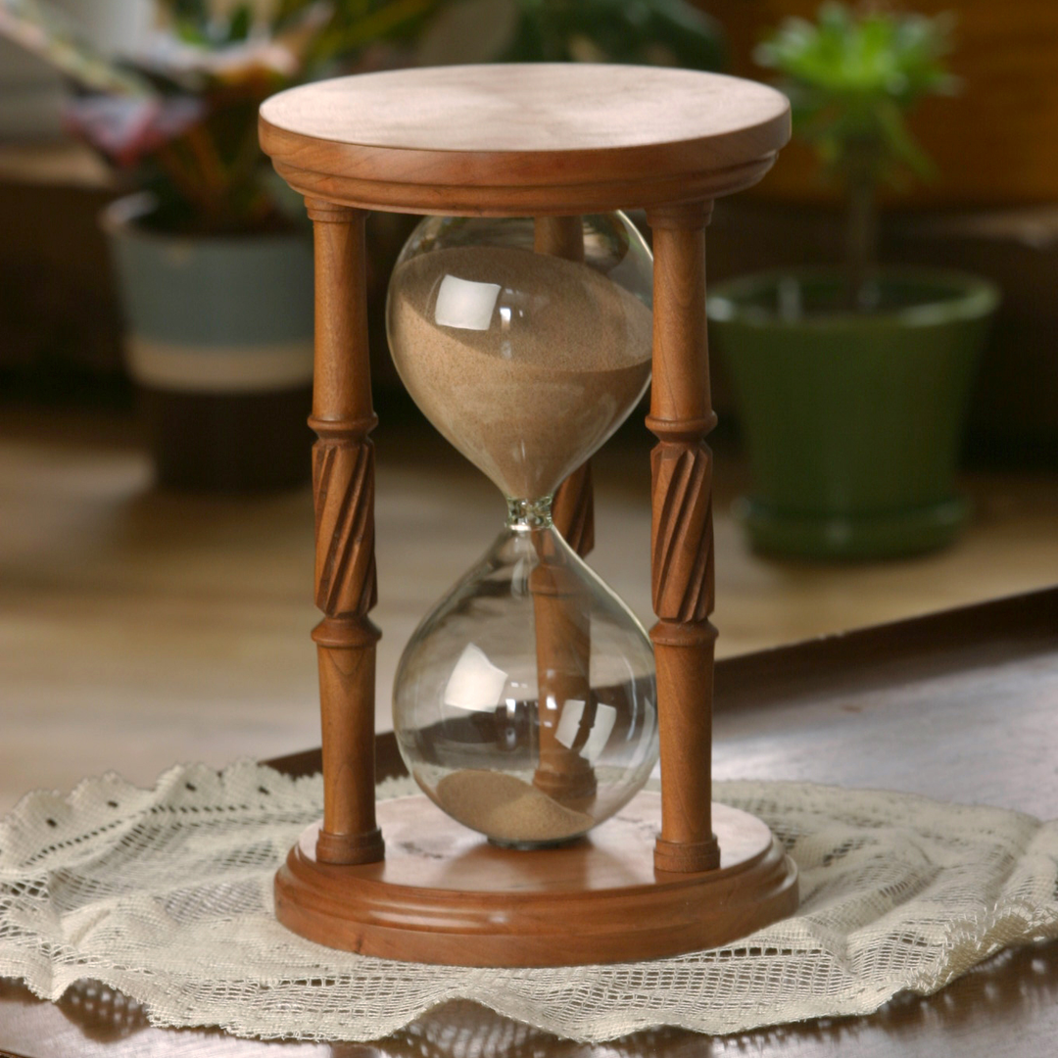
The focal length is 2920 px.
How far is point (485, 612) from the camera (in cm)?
77.5
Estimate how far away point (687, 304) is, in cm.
72.8
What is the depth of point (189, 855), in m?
0.83
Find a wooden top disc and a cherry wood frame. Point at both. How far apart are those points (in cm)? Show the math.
Wooden top disc: pixel (523, 135), depth: about 70.8 cm
Cherry wood frame: pixel (553, 186), depth: about 69.8 cm
Gap across the image: about 1.5 cm
Depth gap = 70.8 - 69.8 = 1.0 cm
Distance = sqrt(gap across the image^2 + depth gap^2) = sqrt(1.5^2 + 1.0^2) = 1.8 cm
